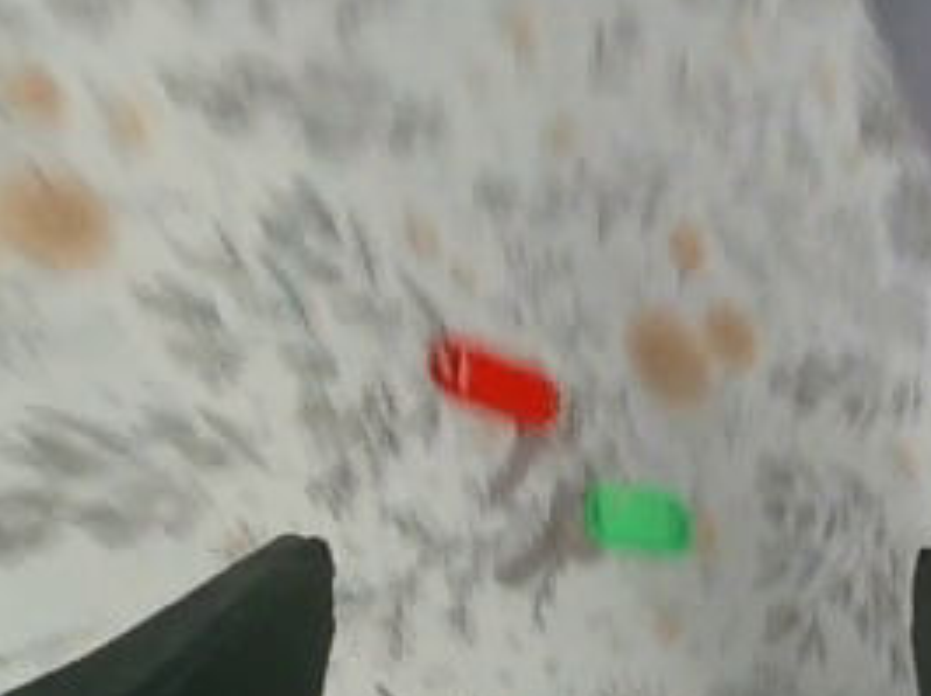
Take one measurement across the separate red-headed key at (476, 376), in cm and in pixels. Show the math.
Physical size ≈ 4.6 cm
Endpoints: (431, 358), (558, 410)
Size in the image = √((558 − 431)² + (410 − 358)²) = 137 px
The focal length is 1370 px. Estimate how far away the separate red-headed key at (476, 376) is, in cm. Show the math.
Distance = focal length × physical size ÷ size in the image = 1370 × 4.6 ÷ 137 = 46.0 cm
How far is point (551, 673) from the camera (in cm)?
41.6
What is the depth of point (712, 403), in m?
0.514
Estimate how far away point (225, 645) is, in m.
0.113
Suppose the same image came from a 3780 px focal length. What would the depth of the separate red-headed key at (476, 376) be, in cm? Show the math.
Distance = focal length × physical size ÷ size in the image = 3780 × 4.6 ÷ 137 = 126.9 cm
